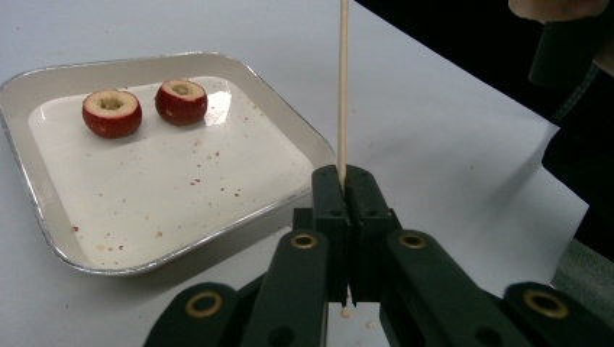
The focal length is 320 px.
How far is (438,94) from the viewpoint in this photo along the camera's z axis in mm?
352

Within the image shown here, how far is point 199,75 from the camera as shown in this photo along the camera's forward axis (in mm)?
247

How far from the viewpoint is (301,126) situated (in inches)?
8.53

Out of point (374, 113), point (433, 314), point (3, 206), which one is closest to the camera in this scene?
point (433, 314)

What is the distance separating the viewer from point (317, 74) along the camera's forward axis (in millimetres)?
310

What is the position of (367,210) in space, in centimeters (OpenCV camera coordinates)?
(1.5, 0.9, 7.8)

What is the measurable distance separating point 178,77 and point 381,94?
0.189 metres

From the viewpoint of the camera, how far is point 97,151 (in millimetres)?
173

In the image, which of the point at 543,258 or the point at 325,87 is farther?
the point at 325,87

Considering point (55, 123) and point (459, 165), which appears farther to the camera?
point (459, 165)

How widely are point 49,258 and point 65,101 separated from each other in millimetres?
108

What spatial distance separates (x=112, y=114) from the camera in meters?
0.170

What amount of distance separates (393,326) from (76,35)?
304 mm

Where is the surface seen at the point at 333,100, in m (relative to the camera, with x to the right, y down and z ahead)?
(0.024, -0.066, 0.283)

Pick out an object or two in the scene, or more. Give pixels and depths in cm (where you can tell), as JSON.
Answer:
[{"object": "tray", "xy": [145, 208], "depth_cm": 15.7}, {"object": "thin wooden skewer", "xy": [342, 87]}]

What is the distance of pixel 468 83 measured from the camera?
0.399 metres

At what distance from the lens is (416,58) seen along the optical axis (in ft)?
1.357

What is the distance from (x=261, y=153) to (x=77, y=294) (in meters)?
0.119
